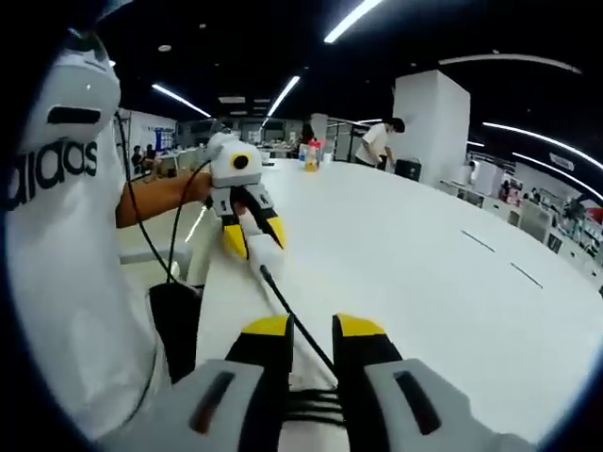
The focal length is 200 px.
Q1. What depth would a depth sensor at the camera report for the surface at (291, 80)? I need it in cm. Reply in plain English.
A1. The surface at (291, 80) sits 366.6 cm from the camera.

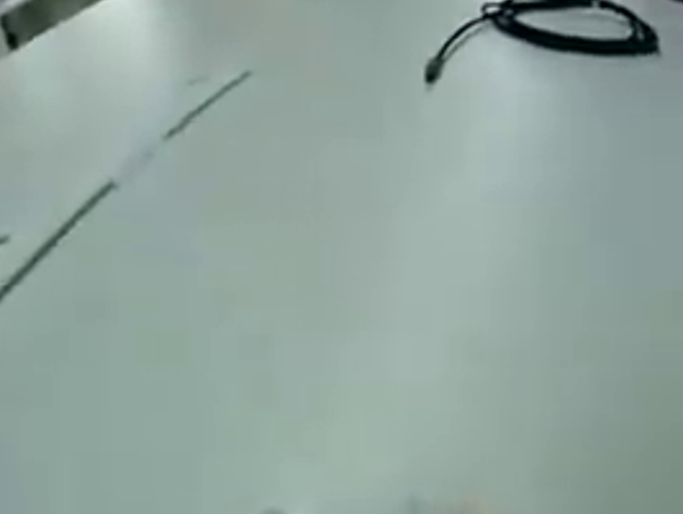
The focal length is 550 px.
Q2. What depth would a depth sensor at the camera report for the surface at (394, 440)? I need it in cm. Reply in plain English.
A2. The surface at (394, 440) sits 15.9 cm from the camera.

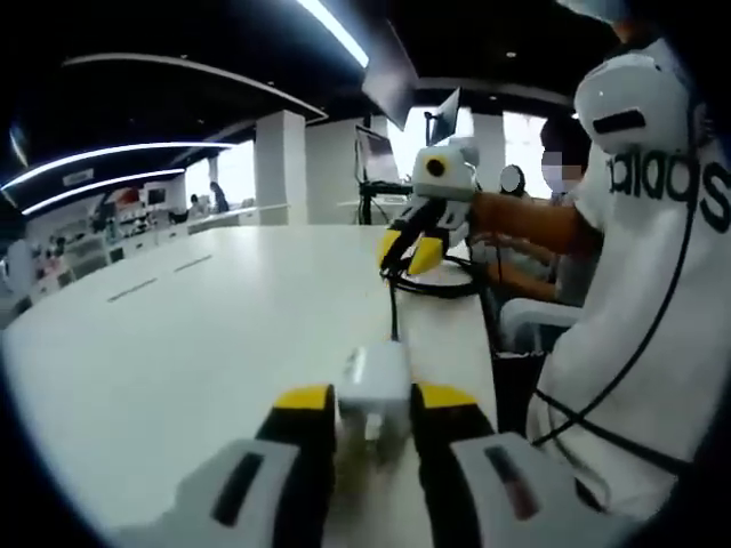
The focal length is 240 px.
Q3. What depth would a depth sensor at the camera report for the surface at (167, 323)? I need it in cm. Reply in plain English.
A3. The surface at (167, 323) sits 21.0 cm from the camera.

